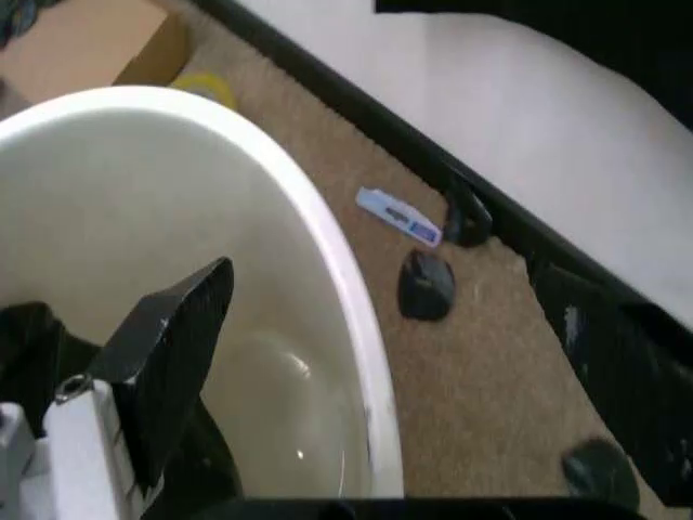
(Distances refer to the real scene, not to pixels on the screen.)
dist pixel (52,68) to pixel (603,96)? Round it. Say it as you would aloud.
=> sixty-one centimetres
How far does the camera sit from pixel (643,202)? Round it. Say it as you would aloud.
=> twenty-six centimetres
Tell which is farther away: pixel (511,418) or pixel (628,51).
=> pixel (511,418)
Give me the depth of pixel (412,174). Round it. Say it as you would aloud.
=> forty-three centimetres
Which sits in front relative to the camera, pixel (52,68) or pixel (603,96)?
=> pixel (603,96)
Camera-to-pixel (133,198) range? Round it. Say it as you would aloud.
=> nineteen centimetres
